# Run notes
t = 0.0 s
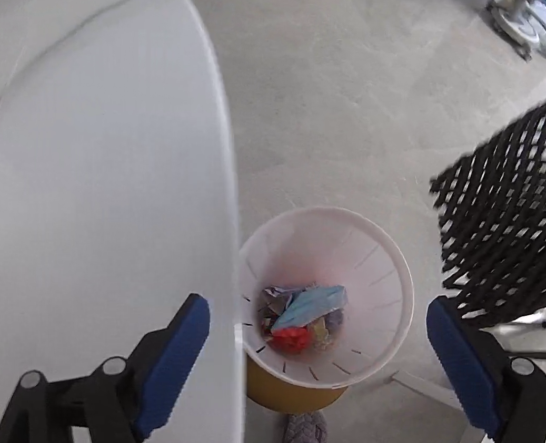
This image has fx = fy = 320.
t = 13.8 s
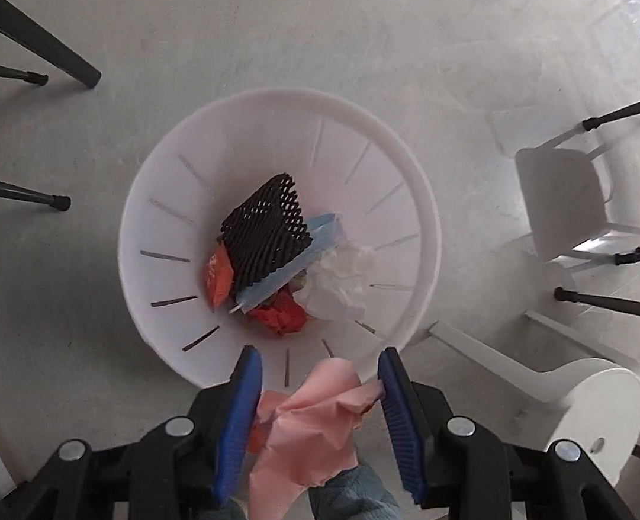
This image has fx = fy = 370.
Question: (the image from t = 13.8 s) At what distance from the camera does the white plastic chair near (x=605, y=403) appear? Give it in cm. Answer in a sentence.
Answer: I'd estimate 37 cm.

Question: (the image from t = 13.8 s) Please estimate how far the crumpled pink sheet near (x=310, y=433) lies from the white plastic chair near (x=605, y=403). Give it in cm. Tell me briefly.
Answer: 52 cm

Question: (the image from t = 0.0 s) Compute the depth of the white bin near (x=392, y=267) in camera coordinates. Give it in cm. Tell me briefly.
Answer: 44 cm or so.

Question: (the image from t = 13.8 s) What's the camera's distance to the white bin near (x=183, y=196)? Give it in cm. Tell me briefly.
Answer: Roughly 32 cm from the viewpoint.

